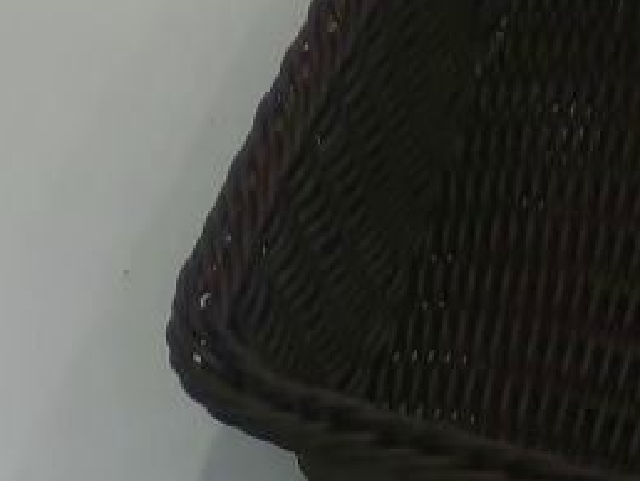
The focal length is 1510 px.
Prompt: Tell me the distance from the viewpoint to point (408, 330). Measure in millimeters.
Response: The depth of point (408, 330) is 492 millimeters.

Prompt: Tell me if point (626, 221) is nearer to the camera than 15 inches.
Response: No

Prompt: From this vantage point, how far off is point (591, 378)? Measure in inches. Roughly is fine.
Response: From the lens, point (591, 378) is about 19 inches away.

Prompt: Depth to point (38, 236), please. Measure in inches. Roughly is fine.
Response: Point (38, 236) has a depth from the camera of 22 inches.

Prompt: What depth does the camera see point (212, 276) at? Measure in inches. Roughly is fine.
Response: The distance from the camera to point (212, 276) is 16 inches.

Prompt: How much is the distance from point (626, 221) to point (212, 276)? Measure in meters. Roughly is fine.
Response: Point (626, 221) and point (212, 276) sit about 0.17 meters from each other.

